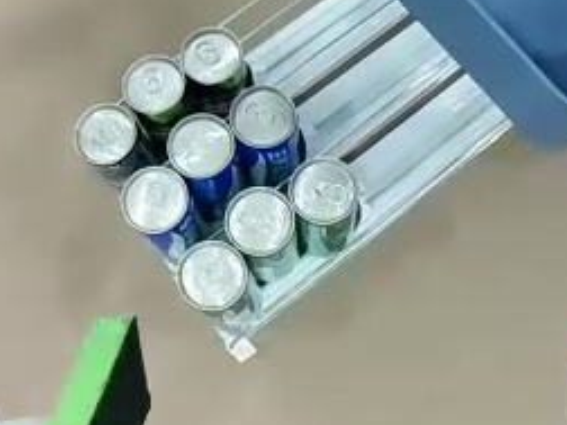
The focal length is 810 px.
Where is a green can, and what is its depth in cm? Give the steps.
Pixel: (320, 187)
Edges: (295, 214), (359, 199)
Apparent size = sqrt((359 - 295)**2 + (214 - 199)**2) = 66 px
Actual size ~ 4.8 cm
Depth = focal length * actual size / apparent size = 810 * 4.8 / 66 = 58.9 cm
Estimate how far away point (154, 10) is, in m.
0.803
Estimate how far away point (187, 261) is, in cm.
57.5
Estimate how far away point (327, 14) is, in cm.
79.9
